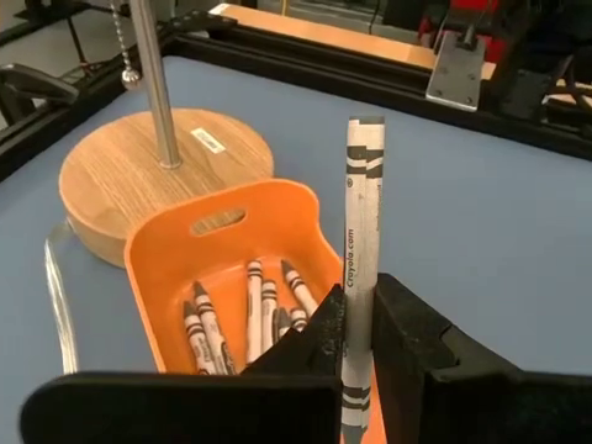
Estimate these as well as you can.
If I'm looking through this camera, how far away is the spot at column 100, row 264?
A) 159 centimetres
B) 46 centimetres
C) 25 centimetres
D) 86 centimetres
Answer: C) 25 centimetres
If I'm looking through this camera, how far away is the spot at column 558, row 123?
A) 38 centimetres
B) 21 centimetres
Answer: A) 38 centimetres
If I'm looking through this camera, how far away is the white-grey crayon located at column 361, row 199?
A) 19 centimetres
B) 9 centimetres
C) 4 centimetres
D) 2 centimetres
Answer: B) 9 centimetres
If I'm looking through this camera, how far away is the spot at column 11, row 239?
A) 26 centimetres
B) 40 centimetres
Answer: A) 26 centimetres
